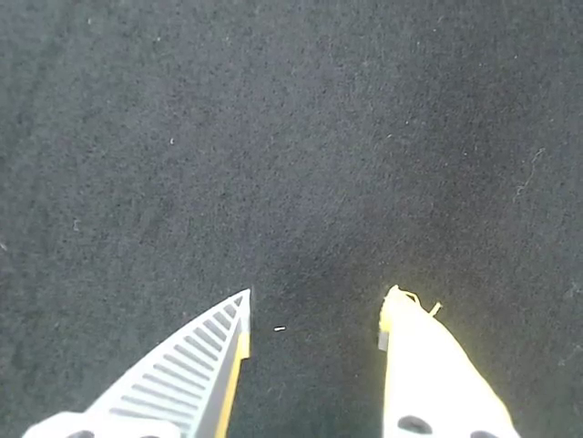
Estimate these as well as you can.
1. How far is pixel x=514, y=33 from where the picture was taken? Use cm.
16.4 centimeters.
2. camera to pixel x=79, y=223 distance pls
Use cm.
14.1 centimeters.
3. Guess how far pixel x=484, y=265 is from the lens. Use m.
0.170 meters.
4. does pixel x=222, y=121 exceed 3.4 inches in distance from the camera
Yes.
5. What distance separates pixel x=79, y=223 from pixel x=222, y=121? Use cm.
6.0 centimeters.
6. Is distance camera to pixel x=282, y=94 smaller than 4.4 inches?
No.
